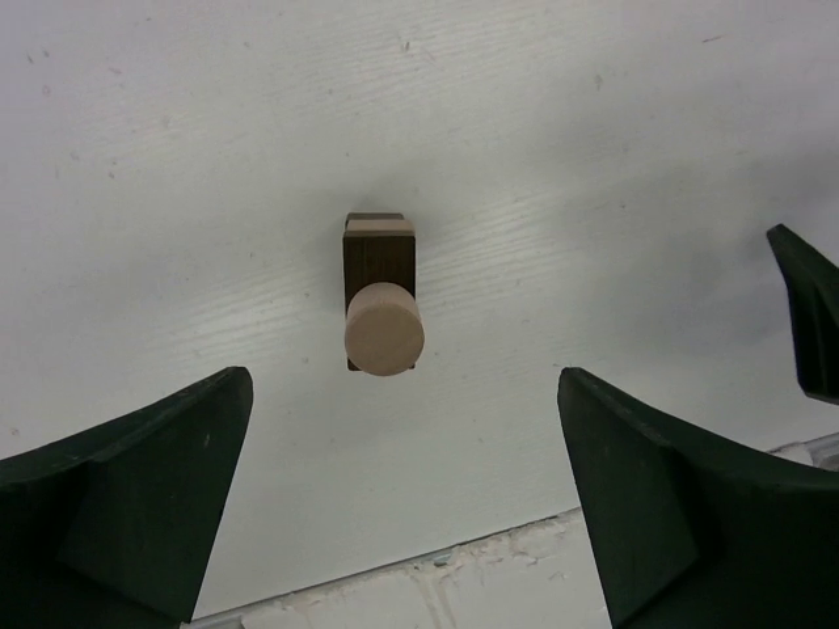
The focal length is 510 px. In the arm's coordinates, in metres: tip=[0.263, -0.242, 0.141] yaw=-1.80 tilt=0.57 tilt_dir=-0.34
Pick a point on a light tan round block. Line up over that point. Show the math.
Light tan round block: pixel (384, 330)
Where the gripper would land: (396, 357)
Gap right in the image ≈ -0.003 m
Gap up in the image ≈ 0.010 m
Image right, in the arm's axes = (cos(yaw), sin(yaw)) = (cos(-1.80), sin(-1.80)) = (-0.227, -0.974)
Image up, in the arm's axes = (-sin(yaw), cos(yaw)) = (0.974, -0.227)
Move = gap right * image right + gap up * image up = -0.003 * (-0.227, -0.974) + 0.010 * (0.974, -0.227) = (0.010, 0.001) m
Goal = tip + move = (0.263, -0.242) + (0.010, 0.001) = (0.273, -0.241) m
Length of the move = sqrt(0.010^2 + 0.001^2) = 0.010 m
Lined up before moving (within 0.02 m)? 0.010 < 0.02, so yes
